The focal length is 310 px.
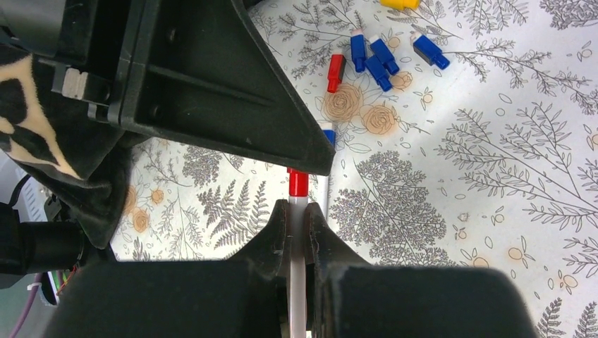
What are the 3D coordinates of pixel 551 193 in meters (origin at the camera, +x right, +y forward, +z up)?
(0.178, 0.215, -0.015)

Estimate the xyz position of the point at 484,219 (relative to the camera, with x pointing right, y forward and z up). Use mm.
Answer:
(139, 229, -36)

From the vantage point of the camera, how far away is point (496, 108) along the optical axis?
0.778ft

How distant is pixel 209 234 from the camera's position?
1.087 ft

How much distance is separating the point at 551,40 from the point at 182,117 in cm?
27.2

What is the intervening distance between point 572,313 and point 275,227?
0.737 feet

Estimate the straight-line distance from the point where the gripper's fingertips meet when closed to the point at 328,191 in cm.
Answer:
13.6

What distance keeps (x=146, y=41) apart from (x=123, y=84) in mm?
17

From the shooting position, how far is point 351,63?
0.961 feet

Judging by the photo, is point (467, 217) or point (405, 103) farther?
point (405, 103)

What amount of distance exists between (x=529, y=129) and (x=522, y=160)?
0.080 ft

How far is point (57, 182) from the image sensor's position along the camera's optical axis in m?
0.36

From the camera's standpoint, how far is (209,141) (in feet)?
0.39

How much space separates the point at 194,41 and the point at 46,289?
501mm

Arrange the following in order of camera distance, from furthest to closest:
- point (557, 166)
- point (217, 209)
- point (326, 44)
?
point (217, 209) > point (326, 44) > point (557, 166)

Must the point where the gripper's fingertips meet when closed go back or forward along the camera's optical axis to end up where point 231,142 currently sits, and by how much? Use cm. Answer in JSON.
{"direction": "back", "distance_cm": 2.4}

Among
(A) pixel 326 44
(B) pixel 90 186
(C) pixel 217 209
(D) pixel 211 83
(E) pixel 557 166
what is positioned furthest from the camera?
(B) pixel 90 186

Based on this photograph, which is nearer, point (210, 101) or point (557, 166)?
point (210, 101)

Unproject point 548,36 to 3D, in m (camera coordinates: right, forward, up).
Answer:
(0.189, 0.230, 0.104)

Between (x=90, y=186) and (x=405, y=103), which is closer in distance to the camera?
(x=405, y=103)

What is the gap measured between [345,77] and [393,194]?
12.1cm

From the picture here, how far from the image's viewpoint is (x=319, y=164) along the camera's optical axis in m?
0.13

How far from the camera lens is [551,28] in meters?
0.23

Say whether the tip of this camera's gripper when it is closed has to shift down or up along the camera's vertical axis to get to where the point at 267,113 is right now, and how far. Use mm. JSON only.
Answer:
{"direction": "up", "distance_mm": 43}

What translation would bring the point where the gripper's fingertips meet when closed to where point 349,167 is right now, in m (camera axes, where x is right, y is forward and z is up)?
(0.044, 0.129, 0.023)

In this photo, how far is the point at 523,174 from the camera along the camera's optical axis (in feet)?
0.73

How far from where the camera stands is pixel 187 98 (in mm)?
122
